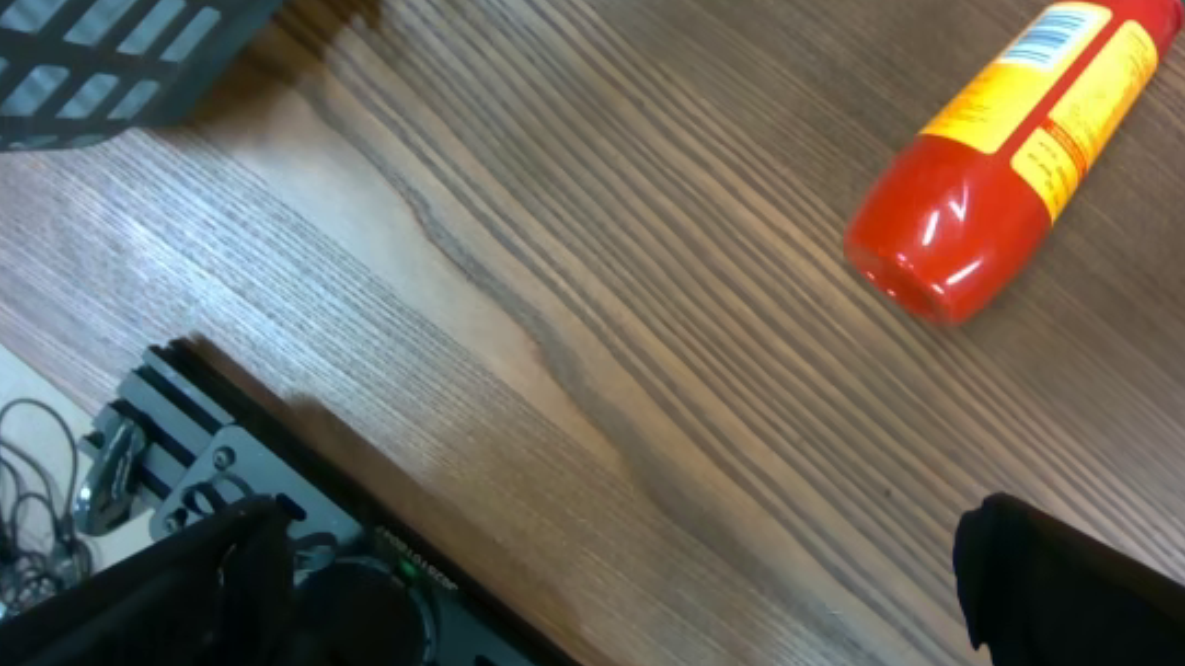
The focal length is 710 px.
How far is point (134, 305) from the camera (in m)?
0.329
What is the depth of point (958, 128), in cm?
26.1
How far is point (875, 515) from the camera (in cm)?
31.9
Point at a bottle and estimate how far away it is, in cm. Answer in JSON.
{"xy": [951, 224], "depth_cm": 25.1}
